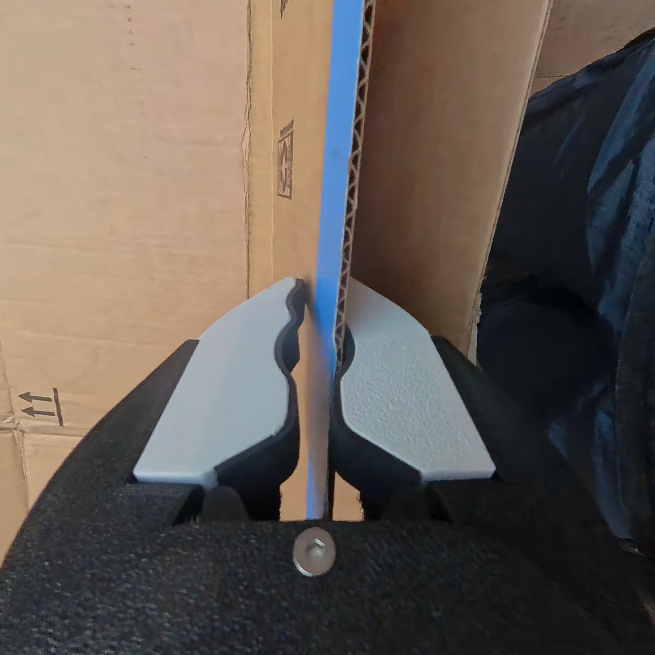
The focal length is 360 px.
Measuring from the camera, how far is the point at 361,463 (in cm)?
7.2

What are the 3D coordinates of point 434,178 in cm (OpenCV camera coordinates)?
(5.0, -7.2, 16.8)

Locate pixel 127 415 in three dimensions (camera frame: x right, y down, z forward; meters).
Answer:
(-0.041, 0.018, 0.074)

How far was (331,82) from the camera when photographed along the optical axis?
0.091m

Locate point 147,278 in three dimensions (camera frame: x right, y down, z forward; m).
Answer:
(-0.144, -0.041, 0.280)

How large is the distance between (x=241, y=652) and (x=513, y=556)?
0.121 ft

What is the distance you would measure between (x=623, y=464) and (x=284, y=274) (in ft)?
0.941

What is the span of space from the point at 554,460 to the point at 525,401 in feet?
1.247

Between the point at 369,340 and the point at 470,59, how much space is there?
135 millimetres

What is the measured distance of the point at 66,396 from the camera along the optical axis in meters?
0.327

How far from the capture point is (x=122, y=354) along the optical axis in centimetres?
31.0

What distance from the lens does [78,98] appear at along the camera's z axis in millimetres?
226

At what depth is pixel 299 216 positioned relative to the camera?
0.141m

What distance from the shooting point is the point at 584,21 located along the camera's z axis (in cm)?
84.5

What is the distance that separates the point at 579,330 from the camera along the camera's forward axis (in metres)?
0.346

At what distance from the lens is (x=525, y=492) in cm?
6.4

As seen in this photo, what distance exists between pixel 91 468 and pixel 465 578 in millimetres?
62
